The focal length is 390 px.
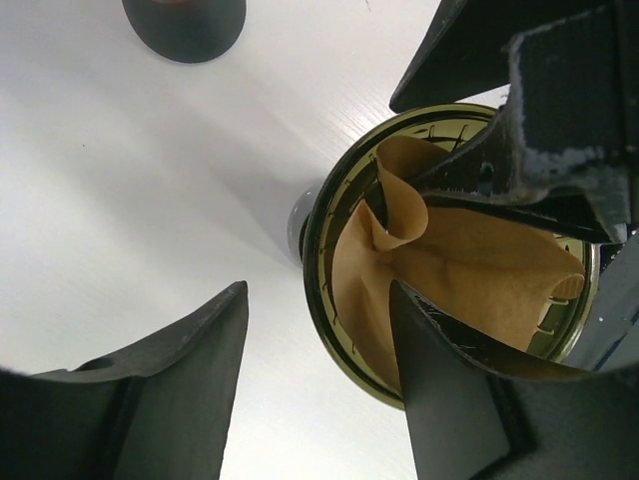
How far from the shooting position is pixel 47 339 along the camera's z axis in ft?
0.992

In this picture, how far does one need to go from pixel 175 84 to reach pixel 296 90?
9.6 cm

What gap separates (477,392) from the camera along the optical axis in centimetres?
6.6

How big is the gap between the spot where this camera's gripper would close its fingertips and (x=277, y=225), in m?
0.178

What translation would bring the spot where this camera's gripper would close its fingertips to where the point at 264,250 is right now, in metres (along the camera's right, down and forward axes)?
(-0.046, -0.010, 0.172)

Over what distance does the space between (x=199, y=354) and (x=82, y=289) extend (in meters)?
0.267

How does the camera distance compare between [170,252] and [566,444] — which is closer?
[566,444]

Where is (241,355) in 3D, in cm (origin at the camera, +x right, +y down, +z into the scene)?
(-2.8, 3.9, 13.4)

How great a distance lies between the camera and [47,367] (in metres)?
0.304

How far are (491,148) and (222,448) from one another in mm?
109

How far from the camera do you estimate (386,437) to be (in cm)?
34.7

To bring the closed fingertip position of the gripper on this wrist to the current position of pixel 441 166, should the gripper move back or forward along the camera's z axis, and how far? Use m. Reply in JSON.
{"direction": "back", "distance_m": 0.033}

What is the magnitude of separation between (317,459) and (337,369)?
0.272ft

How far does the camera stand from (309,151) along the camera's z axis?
12.68 inches

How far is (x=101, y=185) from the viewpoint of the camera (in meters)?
0.301

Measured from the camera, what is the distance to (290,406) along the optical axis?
33.2cm

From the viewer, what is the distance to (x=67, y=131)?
0.296m

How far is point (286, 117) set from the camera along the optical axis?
1.044 feet

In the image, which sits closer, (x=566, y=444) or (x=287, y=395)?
(x=566, y=444)

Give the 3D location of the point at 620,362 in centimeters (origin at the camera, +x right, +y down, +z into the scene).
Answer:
(29.2, 11.9, 37.2)

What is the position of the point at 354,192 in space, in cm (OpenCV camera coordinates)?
(1.2, -1.7, 13.9)

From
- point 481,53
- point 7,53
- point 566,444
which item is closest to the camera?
point 566,444

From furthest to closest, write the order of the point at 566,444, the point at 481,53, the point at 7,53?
the point at 7,53, the point at 481,53, the point at 566,444

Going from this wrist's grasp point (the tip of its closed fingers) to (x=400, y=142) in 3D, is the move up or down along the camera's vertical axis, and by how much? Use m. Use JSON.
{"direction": "up", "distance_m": 0.052}

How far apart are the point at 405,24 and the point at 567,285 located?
278mm

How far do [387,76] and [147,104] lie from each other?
7.78 inches
